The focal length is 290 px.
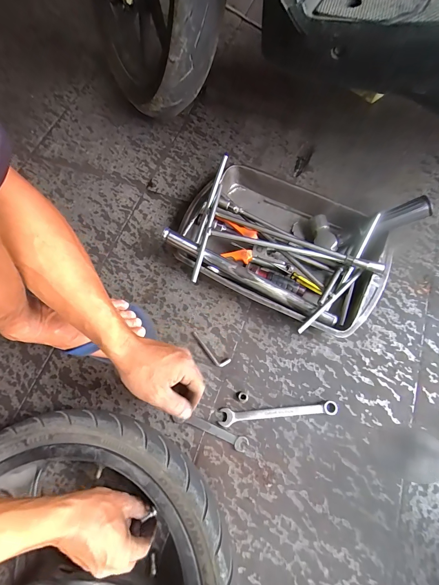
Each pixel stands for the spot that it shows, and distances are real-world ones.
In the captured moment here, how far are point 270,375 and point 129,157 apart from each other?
21.88 inches

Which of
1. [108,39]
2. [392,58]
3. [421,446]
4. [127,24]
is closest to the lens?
[392,58]

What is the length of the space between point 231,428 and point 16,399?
1.173ft

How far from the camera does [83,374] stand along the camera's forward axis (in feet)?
1.620

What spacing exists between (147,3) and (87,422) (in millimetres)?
725

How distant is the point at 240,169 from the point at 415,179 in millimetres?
365

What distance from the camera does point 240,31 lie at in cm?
78.1

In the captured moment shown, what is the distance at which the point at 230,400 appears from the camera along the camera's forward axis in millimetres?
472

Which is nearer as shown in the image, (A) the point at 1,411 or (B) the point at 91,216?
(A) the point at 1,411

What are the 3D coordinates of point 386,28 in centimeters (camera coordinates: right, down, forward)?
(19.3, -30.4, 33.5)

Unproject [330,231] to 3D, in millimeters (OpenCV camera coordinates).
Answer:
(206, -113, 539)

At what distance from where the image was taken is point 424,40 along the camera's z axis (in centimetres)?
33.4

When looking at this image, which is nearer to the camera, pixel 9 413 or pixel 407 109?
pixel 9 413

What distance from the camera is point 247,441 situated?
0.449 m

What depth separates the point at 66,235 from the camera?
35.0cm

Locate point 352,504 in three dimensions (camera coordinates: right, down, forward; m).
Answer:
(0.193, 0.306, 0.420)

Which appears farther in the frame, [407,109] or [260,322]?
[407,109]

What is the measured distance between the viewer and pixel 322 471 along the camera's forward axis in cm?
43.5

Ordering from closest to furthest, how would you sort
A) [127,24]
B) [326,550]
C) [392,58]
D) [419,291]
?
[392,58], [326,550], [419,291], [127,24]

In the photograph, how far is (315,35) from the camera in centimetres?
37.2

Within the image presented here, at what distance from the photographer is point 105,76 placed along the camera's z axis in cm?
73.8

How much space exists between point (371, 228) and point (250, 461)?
0.430m

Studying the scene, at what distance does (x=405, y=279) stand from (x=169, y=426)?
49.2 cm
